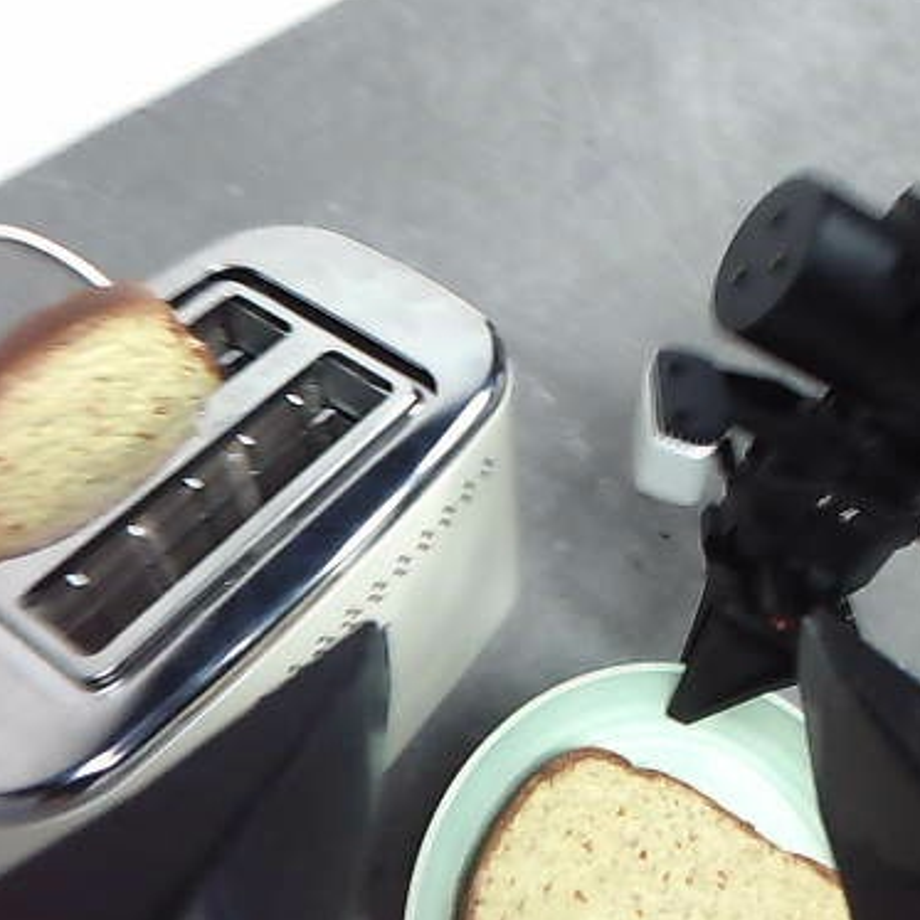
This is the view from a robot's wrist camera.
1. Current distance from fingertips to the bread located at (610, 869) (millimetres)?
364mm
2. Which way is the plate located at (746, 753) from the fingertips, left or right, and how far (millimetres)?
64mm to the right
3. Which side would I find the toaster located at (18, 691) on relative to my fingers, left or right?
left
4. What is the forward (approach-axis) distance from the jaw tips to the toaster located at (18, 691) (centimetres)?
17.7cm
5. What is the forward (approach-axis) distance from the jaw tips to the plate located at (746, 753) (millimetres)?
301mm
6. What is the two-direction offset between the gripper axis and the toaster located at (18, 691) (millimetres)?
174mm to the left / 135mm down
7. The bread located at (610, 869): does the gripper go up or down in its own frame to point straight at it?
down
